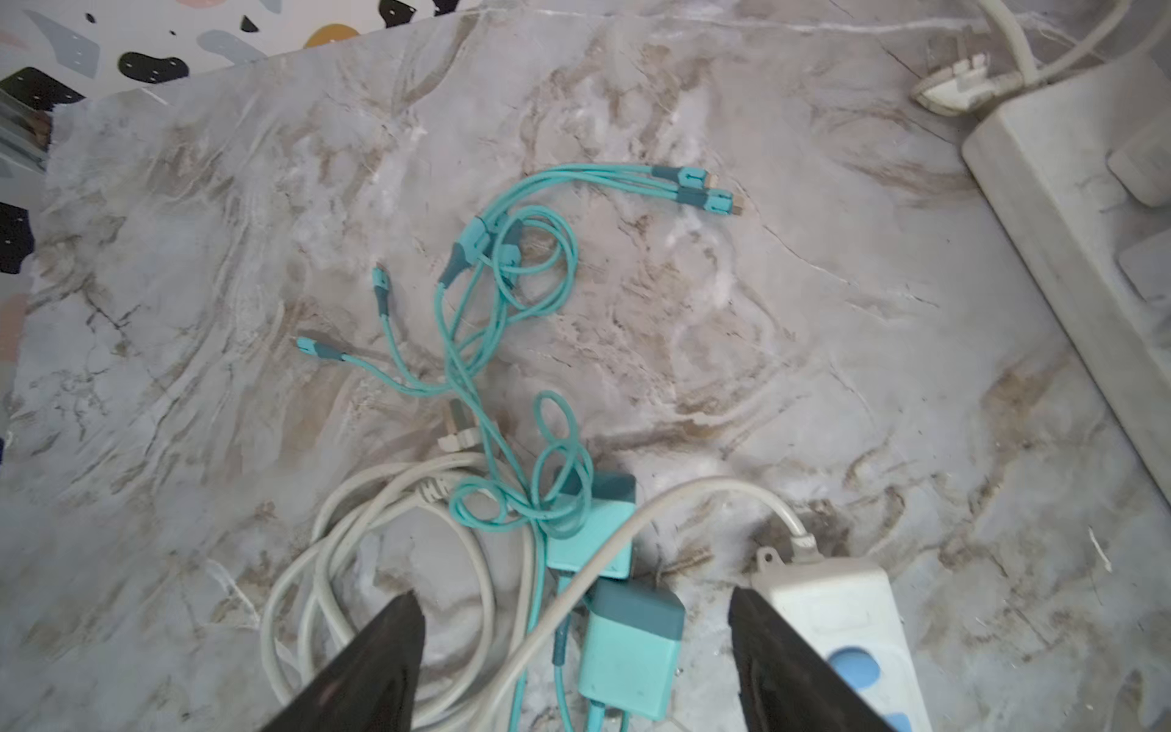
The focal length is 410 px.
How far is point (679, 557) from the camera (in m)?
0.211
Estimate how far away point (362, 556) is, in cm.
22.9
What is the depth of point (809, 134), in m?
0.251
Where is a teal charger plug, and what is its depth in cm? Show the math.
Location: (636, 616)
Opposite edges: (585, 641), (677, 657)
Apparent size = √((677 - 585)² + (657 - 641)²) = 93 px
True size ≈ 4.1 cm
Distance = focal length × true size / apparent size = 410 × 4.1 / 93 = 18.1 cm
